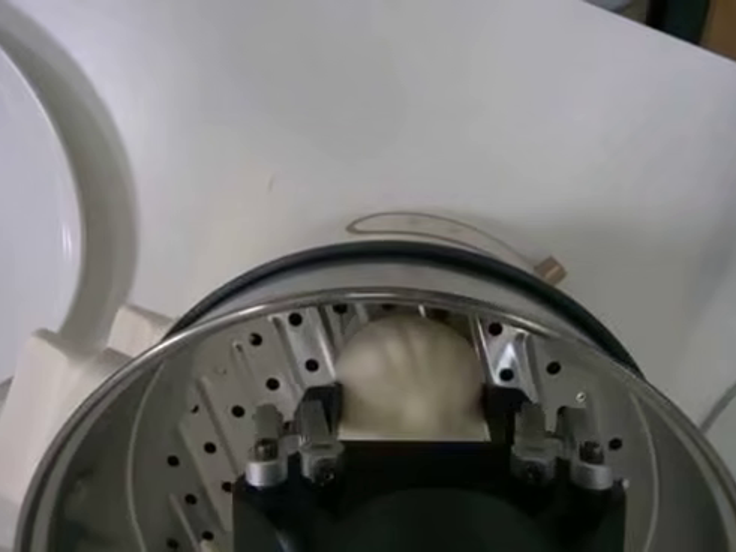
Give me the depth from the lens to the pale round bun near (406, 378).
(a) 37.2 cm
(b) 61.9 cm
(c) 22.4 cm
(c) 22.4 cm
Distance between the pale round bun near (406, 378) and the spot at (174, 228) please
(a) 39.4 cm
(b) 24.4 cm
(b) 24.4 cm
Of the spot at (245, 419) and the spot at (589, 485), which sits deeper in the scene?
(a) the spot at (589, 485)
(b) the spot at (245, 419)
(b) the spot at (245, 419)
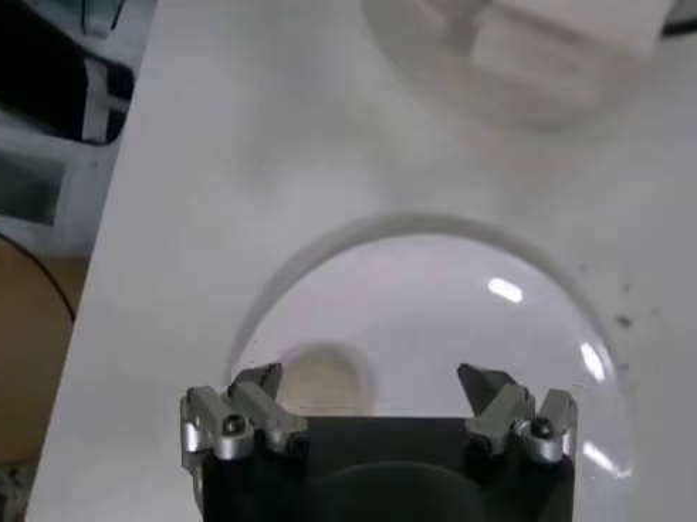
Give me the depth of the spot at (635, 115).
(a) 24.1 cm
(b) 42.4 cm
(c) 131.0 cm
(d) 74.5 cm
(b) 42.4 cm
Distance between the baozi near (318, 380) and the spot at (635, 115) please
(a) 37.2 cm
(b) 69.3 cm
(a) 37.2 cm
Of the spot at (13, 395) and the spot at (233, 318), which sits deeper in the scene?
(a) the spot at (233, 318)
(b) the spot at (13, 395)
(b) the spot at (13, 395)
